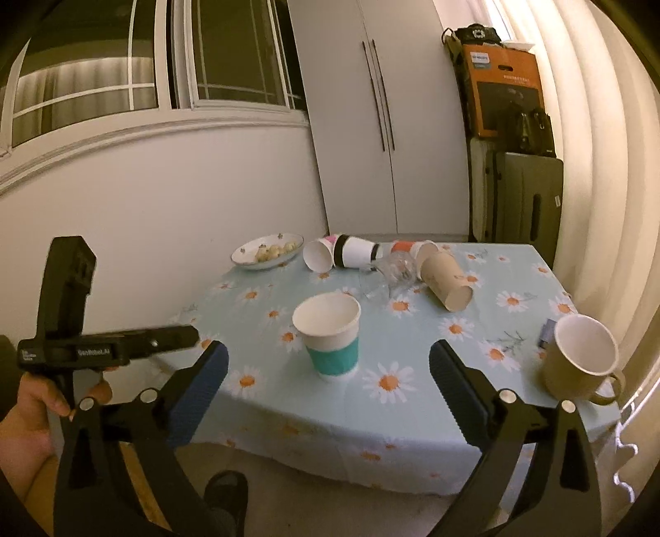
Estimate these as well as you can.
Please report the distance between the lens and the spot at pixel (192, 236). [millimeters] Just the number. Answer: 823
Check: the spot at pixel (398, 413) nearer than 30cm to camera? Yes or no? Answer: yes
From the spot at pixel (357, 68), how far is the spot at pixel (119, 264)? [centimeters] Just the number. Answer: 165.0
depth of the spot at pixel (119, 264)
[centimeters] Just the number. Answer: 55.9
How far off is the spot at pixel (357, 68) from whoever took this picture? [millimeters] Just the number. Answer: 1212
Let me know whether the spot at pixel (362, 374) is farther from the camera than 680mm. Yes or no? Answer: no
